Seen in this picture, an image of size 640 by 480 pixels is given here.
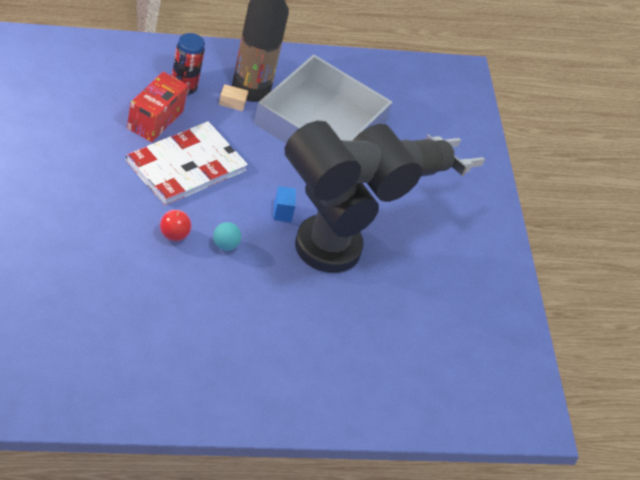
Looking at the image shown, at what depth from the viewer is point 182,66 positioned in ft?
12.892

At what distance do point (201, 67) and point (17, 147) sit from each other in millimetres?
442

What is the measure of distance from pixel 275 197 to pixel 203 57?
36.4 cm

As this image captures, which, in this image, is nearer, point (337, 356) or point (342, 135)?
point (337, 356)

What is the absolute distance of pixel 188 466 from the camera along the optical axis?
4466 mm

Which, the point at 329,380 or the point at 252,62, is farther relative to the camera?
the point at 252,62

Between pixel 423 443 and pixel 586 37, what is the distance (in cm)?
265.3

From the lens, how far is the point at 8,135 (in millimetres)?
3818

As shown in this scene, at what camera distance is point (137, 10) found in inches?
216.79

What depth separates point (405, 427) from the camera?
3502 mm

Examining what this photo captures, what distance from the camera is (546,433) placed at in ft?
11.668

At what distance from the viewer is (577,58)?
18.914ft

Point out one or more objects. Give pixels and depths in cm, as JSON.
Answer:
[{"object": "ball", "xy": [227, 236], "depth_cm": 367.7}, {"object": "box", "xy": [157, 106], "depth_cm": 384.2}]

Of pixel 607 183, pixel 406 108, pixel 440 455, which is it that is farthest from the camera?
pixel 607 183

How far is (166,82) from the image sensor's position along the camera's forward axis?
3.895m

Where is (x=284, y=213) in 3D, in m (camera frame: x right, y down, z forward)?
(-0.073, -0.054, 3.782)

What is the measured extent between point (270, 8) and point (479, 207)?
0.614 m

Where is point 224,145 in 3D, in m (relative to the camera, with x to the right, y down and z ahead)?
(-0.202, -0.200, 3.889)
